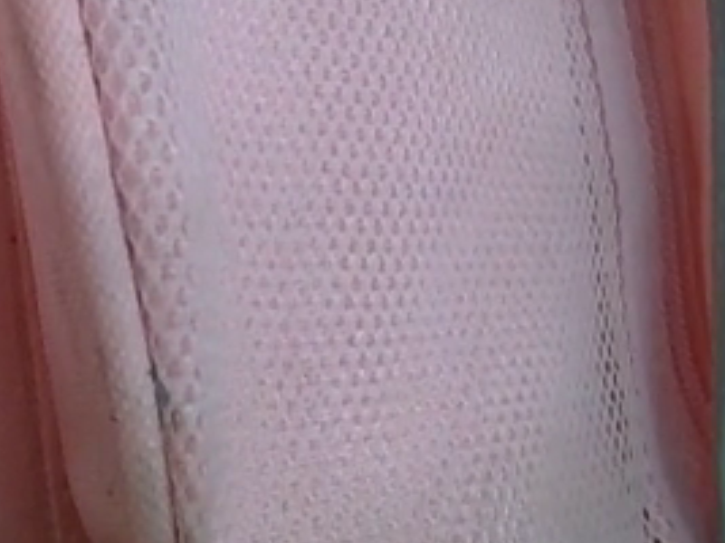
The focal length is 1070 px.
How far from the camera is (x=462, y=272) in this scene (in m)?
0.131

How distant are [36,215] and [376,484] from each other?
0.157 feet

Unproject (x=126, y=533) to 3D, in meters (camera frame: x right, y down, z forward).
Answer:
(-0.020, 0.022, 0.088)

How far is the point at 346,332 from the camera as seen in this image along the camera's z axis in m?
0.114

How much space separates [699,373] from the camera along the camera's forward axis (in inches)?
6.89

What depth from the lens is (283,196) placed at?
0.109 metres

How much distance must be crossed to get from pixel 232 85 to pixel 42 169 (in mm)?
24

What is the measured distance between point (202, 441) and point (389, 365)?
0.034 meters

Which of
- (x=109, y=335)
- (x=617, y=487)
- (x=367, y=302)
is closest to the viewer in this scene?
(x=109, y=335)

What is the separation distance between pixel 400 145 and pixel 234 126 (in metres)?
0.026

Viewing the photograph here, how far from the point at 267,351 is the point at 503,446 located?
42 mm

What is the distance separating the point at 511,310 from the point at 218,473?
2.21 inches

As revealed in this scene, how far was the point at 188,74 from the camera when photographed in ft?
0.321

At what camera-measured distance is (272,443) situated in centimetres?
10.4

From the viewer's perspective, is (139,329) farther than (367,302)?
No

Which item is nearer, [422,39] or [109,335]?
[109,335]

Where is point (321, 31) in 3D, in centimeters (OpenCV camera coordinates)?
(-0.5, -2.6, 11.7)

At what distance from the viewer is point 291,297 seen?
0.356 ft

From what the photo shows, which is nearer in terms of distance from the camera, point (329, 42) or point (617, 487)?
point (329, 42)

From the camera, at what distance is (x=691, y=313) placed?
0.576 ft

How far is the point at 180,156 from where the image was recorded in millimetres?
93

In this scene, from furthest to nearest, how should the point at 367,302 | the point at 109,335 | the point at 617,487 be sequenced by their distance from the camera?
1. the point at 617,487
2. the point at 367,302
3. the point at 109,335

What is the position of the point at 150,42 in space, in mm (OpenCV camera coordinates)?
(-19, -20, 92)
